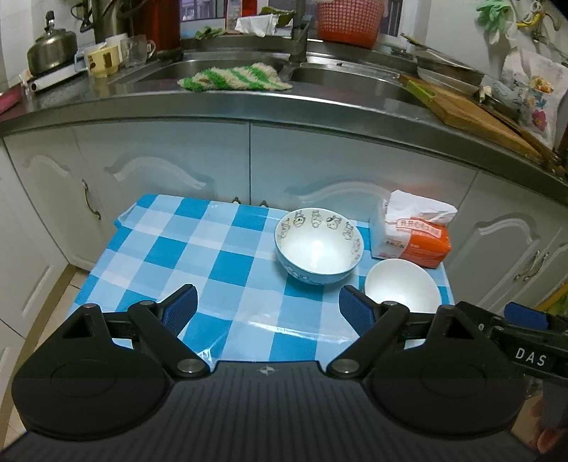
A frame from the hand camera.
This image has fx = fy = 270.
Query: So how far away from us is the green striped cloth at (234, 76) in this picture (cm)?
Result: 31.9
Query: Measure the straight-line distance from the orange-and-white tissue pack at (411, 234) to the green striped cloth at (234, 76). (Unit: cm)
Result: 32.9
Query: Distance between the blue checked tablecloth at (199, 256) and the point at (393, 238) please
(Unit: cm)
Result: 27.8
